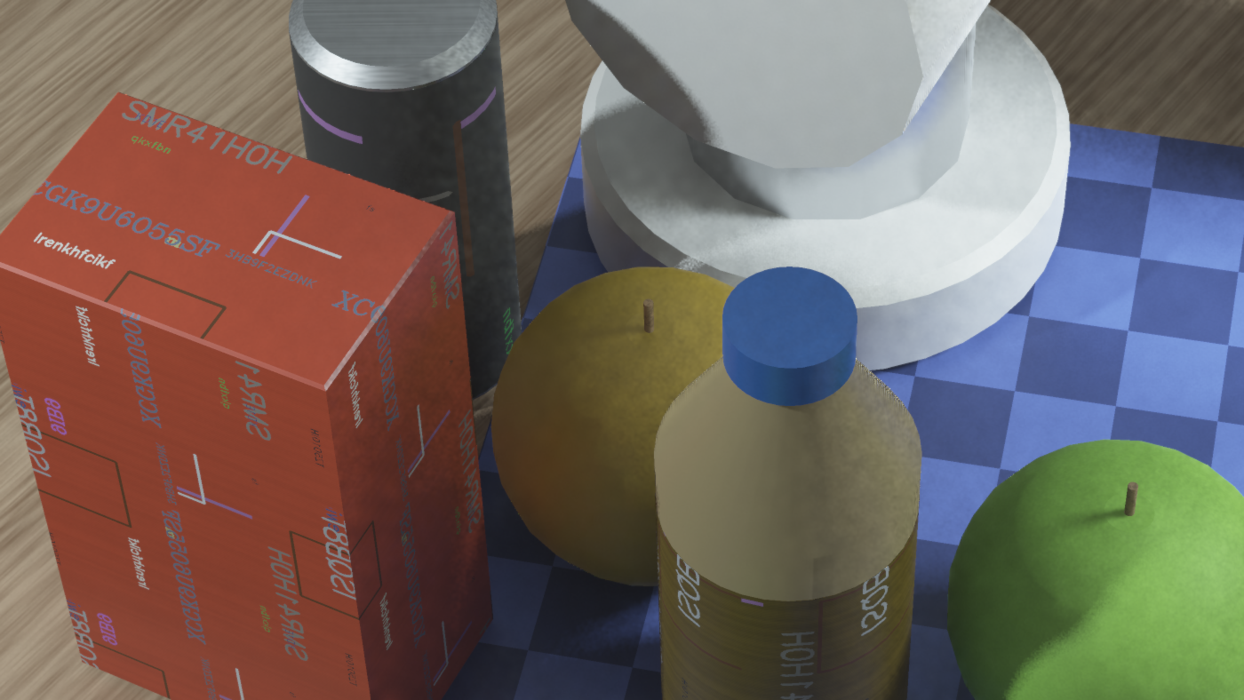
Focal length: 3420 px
How far from the box at (x=247, y=417) is the bottle at (x=786, y=509) in cm? 12.4
Estimate how far from the lens the bottle at (x=786, y=509) is. (Unit: cm) 77.3
Please tell me the depth of the box at (x=247, y=417) as seen from the camera. (Unit: cm) 77.3
Range to the spot at (x=841, y=75) in cm? 86.9
What's the camera depth reading for the spot at (x=525, y=397) in cm? 87.1
Please tell me the depth of the spot at (x=107, y=398) as seen from the camera. (Unit: cm) 79.6
